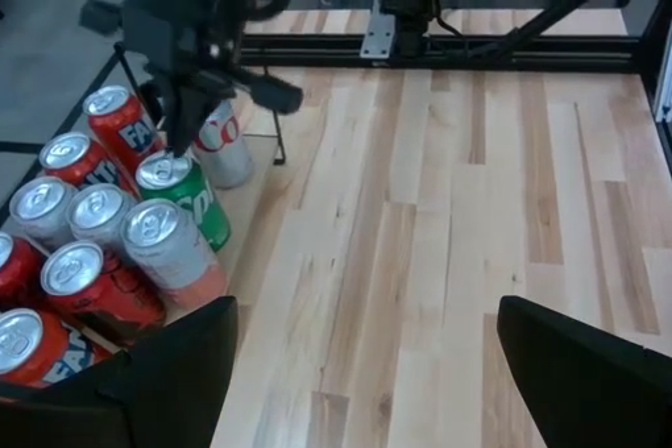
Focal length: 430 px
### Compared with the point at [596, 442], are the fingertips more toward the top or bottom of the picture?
Top.

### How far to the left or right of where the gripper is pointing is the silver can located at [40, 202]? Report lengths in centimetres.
29.1 cm to the left.

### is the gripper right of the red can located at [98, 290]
Yes.

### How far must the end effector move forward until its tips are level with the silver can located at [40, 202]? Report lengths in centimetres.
30.0 cm.

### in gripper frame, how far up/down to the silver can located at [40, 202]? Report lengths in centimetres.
5.0 cm down.

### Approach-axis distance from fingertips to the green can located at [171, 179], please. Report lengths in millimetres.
307 mm.

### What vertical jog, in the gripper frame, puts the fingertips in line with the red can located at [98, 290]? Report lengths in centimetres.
10.7 cm down.

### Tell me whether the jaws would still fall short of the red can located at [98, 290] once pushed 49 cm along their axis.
No.

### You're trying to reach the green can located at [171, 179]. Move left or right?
Left.

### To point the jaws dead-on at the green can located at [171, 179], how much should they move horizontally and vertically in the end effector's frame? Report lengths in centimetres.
16.2 cm to the left and 3.0 cm down.

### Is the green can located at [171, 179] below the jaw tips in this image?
No.

